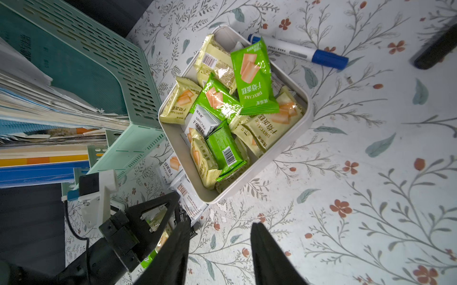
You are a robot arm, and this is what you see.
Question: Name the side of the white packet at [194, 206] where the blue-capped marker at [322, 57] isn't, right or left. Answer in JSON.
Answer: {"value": "left"}

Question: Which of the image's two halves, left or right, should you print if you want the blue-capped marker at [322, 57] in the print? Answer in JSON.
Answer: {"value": "right"}

